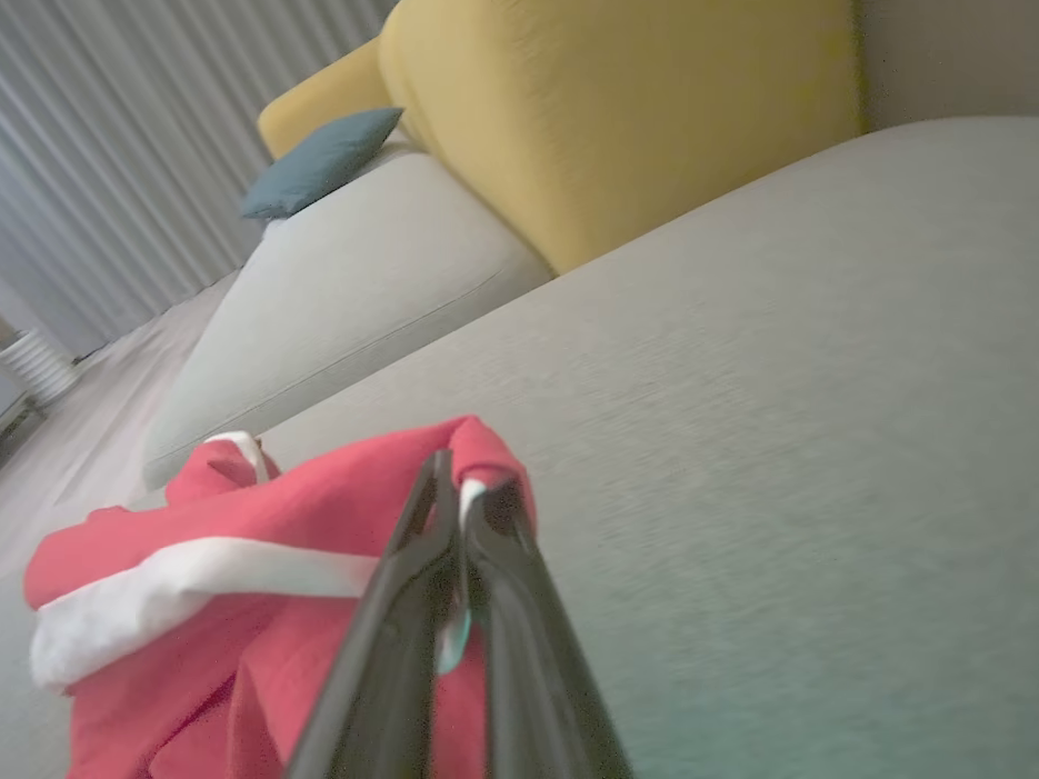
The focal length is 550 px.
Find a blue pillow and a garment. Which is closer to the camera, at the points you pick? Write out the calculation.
Blue pillow: pixel (319, 166), depth ~ 152.8 cm
Garment: pixel (191, 597), depth ~ 12.4 cm
Depths: 12.4 < 152.8
Closer: garment
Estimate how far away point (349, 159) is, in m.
1.554
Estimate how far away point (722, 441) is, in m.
0.219
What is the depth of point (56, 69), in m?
2.894
